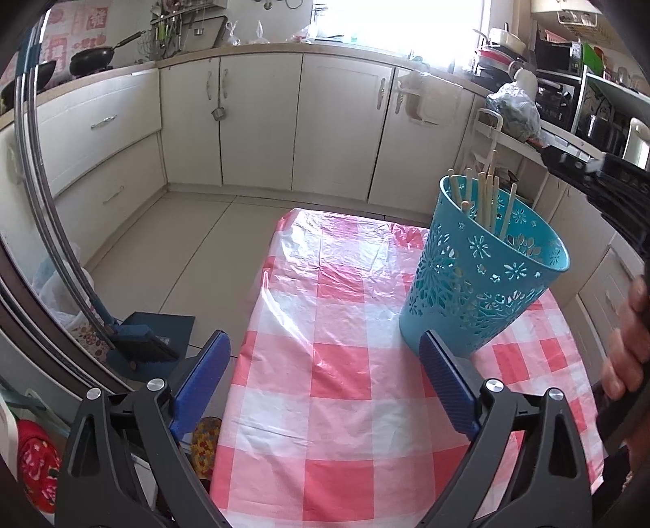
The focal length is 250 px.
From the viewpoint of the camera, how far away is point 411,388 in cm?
20.8

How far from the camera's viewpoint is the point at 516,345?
247 millimetres

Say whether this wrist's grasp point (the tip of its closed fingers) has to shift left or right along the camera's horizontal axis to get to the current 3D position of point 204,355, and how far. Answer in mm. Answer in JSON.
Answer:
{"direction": "left", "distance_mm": 48}

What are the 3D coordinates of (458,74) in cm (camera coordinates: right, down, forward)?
(86.7, -121.3, 107.2)

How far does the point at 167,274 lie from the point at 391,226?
822 mm

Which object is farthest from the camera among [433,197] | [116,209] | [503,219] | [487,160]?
[433,197]

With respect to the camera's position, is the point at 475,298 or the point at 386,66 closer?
the point at 475,298

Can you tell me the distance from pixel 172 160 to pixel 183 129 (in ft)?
0.653

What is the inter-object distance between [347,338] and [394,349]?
0.167 ft

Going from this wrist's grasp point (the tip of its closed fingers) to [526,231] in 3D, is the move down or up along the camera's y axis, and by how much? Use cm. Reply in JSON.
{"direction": "up", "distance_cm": 6.8}

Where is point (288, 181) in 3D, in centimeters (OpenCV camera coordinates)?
(-16.9, -39.9, 115.7)

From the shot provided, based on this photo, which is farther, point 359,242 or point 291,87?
point 291,87

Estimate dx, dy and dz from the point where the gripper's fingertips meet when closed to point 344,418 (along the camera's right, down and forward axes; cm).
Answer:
(1.8, 9.5, 5.1)

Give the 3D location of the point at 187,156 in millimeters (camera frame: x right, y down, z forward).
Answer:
(-694, -553, 1064)

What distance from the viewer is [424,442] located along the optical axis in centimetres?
16.6

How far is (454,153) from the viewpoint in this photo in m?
0.943

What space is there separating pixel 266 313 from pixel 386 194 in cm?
104.0

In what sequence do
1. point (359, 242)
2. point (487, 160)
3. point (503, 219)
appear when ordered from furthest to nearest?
point (487, 160), point (359, 242), point (503, 219)

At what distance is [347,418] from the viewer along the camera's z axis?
0.182 m

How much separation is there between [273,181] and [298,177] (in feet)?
0.422

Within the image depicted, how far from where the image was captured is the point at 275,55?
741mm

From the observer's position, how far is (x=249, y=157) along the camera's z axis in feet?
3.526

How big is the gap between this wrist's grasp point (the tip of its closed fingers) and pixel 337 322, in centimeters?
13.0

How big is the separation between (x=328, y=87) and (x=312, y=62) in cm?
13.3

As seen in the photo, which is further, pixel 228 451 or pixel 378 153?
pixel 378 153

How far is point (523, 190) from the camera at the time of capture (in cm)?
85.9

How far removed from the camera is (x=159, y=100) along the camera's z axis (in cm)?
83.2
